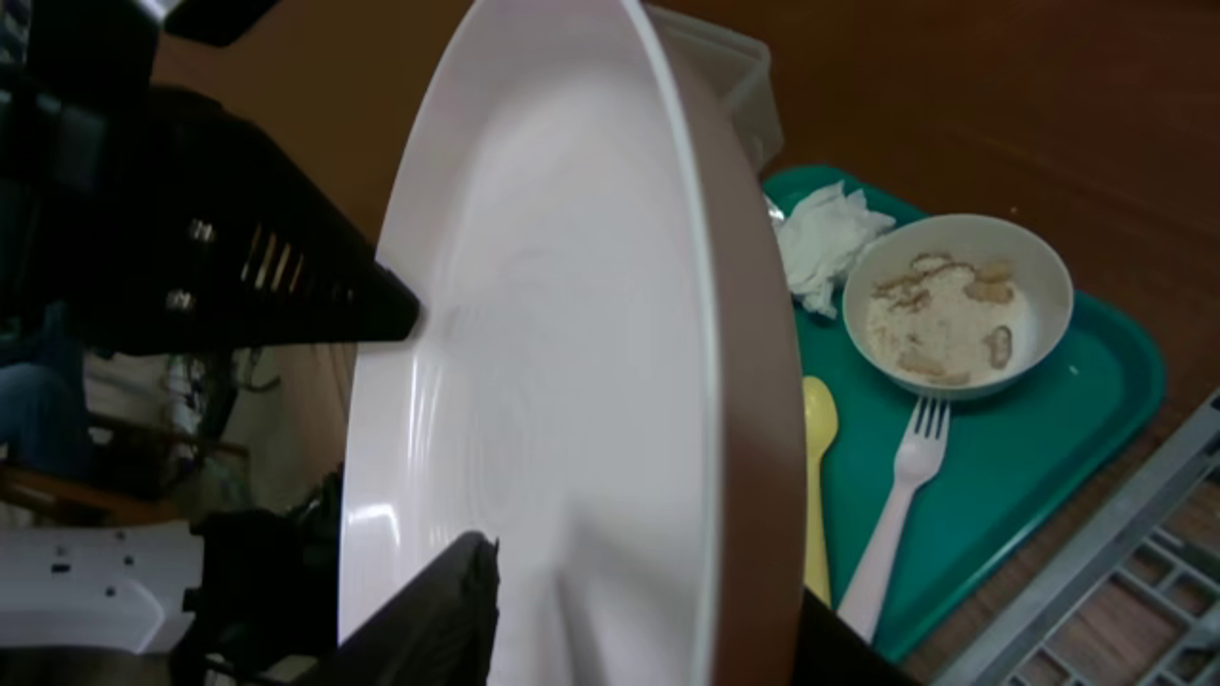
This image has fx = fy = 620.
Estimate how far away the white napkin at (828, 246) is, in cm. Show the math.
True size ~ 5.6 cm
Edge pixels: (787, 221), (855, 263)
Size in pixels = sqrt((855 - 787)**2 + (263 - 221)**2) = 80 px
Distance from the camera = focal length * true size / size in pixels = 620 * 5.6 / 80 = 43.4 cm
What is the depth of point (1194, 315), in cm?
34.6
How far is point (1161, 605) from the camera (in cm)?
28.7
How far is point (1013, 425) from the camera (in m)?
0.356
